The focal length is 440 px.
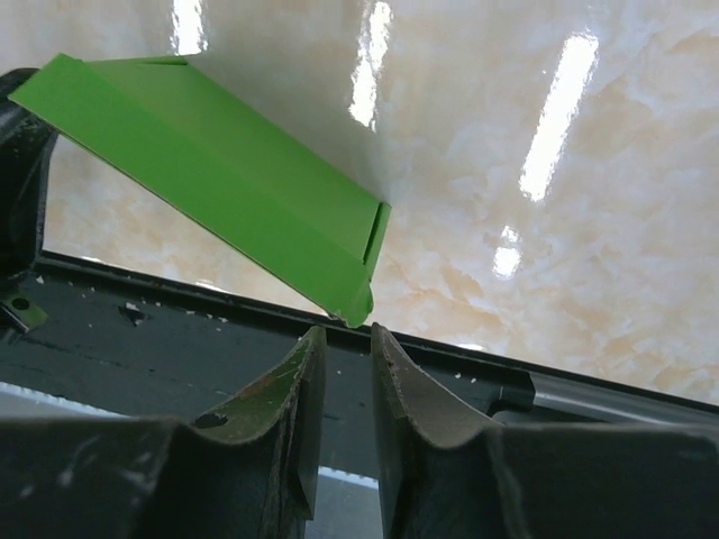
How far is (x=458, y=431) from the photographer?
2.59 inches

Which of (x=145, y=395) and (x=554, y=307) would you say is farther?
(x=145, y=395)

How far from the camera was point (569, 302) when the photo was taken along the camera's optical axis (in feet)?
0.80

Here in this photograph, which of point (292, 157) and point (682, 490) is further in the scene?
point (292, 157)

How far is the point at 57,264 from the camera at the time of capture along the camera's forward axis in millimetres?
296

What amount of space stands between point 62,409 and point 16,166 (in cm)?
28.7

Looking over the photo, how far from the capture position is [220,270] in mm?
273

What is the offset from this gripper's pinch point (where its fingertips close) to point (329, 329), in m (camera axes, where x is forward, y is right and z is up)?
(0.135, -0.015, -0.016)

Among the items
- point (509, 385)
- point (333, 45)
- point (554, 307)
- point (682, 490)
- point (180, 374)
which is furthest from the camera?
point (180, 374)

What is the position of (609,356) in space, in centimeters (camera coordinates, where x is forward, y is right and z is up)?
(25.6, 14.7, -4.9)

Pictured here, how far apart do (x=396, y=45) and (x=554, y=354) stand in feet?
0.63

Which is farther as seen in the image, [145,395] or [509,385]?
[145,395]

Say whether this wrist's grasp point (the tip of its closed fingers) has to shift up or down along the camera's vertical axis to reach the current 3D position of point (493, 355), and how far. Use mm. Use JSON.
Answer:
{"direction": "down", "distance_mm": 31}

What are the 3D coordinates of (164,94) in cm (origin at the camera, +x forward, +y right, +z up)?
(16.7, -7.5, 6.8)

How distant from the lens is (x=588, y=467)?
3.2cm

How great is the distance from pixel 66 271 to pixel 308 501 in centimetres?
27.7

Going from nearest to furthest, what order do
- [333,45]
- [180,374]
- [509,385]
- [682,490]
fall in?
[682,490] → [333,45] → [509,385] → [180,374]

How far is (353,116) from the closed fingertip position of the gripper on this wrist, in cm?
11.7

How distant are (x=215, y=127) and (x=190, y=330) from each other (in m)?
0.17

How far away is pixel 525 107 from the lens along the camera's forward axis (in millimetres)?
200

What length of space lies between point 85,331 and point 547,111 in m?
0.33

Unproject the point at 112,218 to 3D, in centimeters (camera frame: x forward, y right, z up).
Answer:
(26.8, -15.1, 3.4)

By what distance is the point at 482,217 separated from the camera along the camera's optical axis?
0.23 metres

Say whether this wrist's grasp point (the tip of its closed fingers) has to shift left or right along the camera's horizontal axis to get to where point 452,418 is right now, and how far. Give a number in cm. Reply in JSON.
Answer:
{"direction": "right", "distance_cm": 1.9}

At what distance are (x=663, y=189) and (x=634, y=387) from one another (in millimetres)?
127

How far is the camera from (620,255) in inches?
8.90

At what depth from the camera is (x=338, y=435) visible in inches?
12.54
